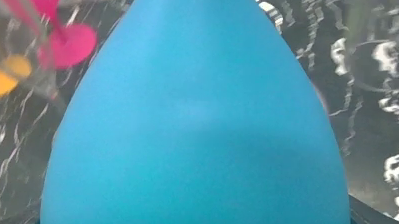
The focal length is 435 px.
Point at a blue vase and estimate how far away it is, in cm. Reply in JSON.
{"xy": [194, 192], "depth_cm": 7.7}
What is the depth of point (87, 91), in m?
0.088
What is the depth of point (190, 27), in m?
0.077
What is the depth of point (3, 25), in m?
0.311
